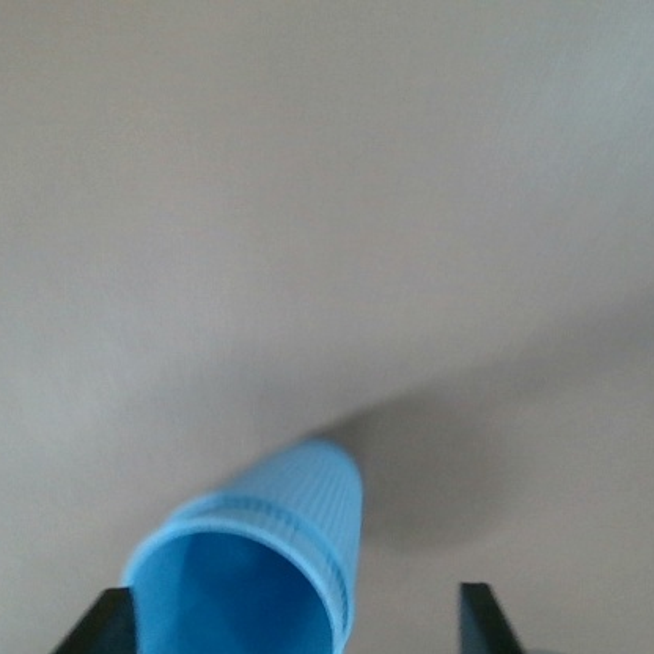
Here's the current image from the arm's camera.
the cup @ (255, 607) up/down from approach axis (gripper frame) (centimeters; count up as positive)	-5.2
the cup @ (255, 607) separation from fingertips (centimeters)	11.4
